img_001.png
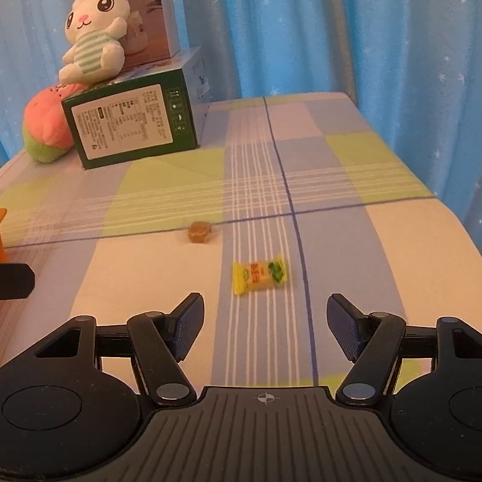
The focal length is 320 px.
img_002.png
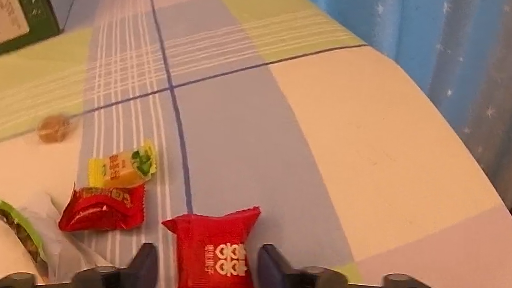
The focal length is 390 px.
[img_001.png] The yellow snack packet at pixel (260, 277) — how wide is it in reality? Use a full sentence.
The real-world width of the yellow snack packet at pixel (260, 277) is close to 2.4 centimeters.
